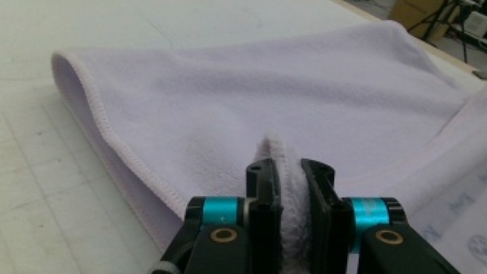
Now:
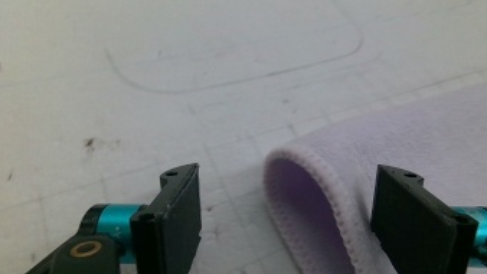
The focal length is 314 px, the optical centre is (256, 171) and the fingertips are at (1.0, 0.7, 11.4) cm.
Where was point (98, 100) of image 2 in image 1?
out of view
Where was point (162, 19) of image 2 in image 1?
[16, 40]
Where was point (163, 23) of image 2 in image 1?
[17, 43]
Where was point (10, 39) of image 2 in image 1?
out of view
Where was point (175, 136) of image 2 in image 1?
[19, 100]
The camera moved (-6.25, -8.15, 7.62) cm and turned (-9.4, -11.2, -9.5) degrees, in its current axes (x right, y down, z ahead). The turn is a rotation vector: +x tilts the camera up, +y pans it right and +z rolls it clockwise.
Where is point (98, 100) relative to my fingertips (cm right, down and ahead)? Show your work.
In image 1: out of view, so can't triangulate
Depth: about 13.0 cm
Right of the camera = (x - centre x) * depth / focal length = (98 - 256) * 13.0 / 314 = -6.5 cm
Down from the camera = (y - centre y) * depth / focal length = (100 - 171) * 13.0 / 314 = -2.9 cm
From the fingertips = (right, down, depth) - fingertips = (-6.5, -2.9, 13.0) - (1.0, 0.7, 11.4) = (-7.5, -3.6, 1.6) cm
Between the fingers? no
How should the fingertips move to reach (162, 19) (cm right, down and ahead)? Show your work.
In image 1: (16, 40)
Lens distortion: small
Without the rotation = (16, 40) rotated by (9.4, 11.2, 9.5) degrees = (112, -39)
Shift in y = -39 - 19 = -58 px
Pixels from centre = -39 - 171 = -210 px
Depth = (focal length * move down - pixels from centre * move ahead) / shift = (314 * (-8.15) - (-210) * 7.62) / (-58) = (-2559.1 - (-1600.2)) / (-58) = -958.9 / (-58) = 16.5 cm
Right of the camera = (x - centre x) * depth / focal length = (162 - 256) * 16.5 / 314 = -4.9 cm
Down from the camera = (y - centre y) * depth / focal length = (19 - 171) * 16.5 / 314 = -8.0 cm
From the fingertips = (right, down, depth) - fingertips = (-4.9, -8.0, 16.5) - (1.0, 0.7, 11.4) = (-5.9, -8.7, 5.1) cm
Between the fingers? no
